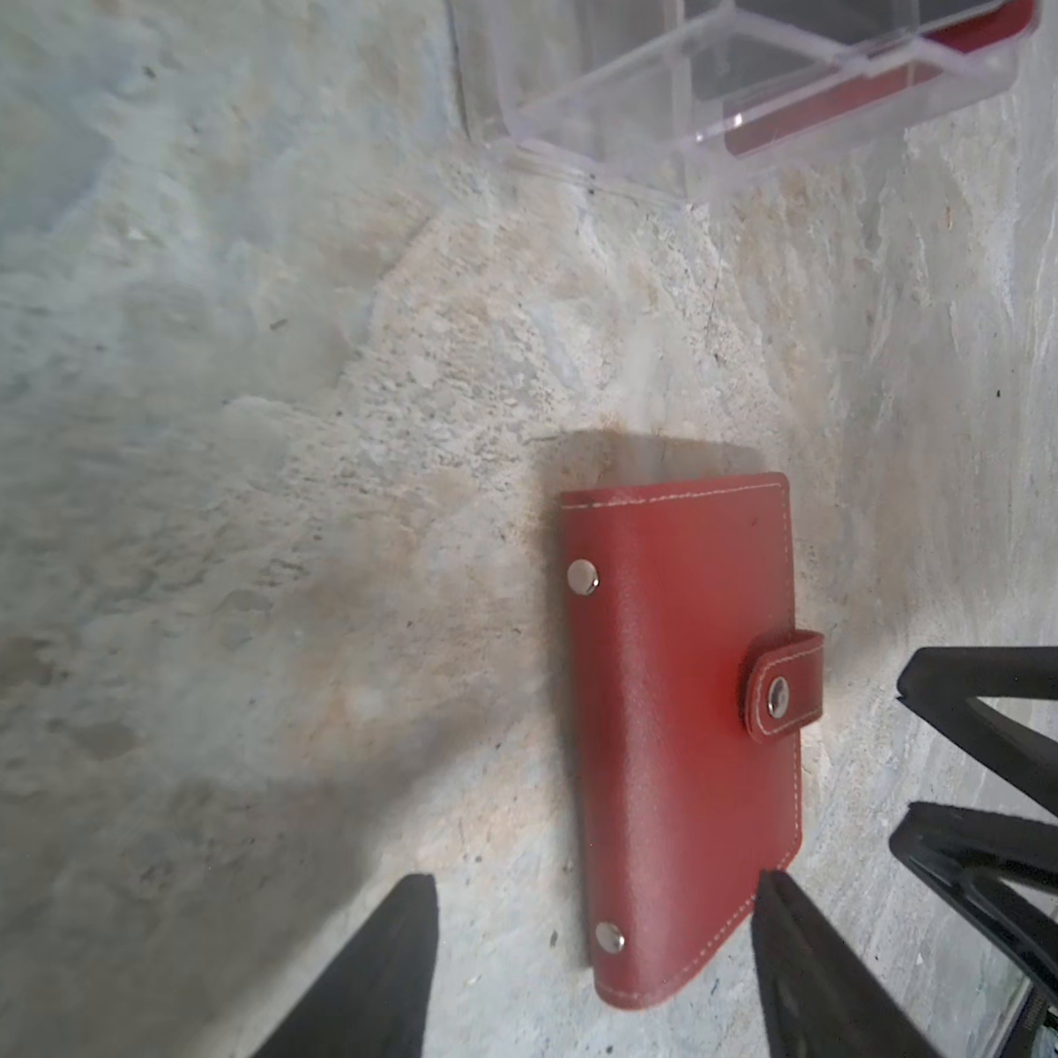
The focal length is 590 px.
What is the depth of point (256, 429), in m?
0.088
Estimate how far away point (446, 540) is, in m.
0.108
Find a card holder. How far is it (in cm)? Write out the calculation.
Location: (680, 698)
Endpoints: (683, 481), (716, 952)
Size in the image = √((716 − 683)² + (952 − 481)²) = 472 px
Physical size ≈ 10.4 cm
Distance from the camera = focal length × physical size ÷ size in the image = 590 × 10.4 ÷ 472 = 13.0 cm
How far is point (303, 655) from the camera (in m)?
0.093
